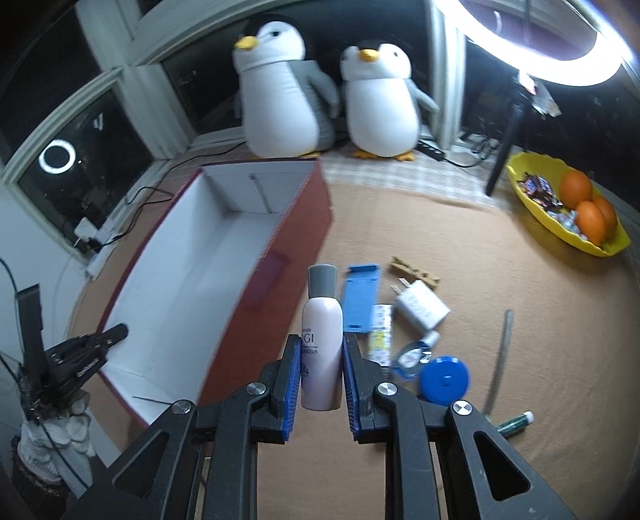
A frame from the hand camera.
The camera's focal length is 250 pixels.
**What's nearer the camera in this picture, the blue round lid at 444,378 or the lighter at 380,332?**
the blue round lid

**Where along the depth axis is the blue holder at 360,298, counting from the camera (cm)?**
26cm

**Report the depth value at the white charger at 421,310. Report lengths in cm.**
23cm

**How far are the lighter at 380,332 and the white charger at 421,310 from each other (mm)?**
46mm

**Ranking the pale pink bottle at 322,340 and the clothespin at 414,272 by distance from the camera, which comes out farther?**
the clothespin

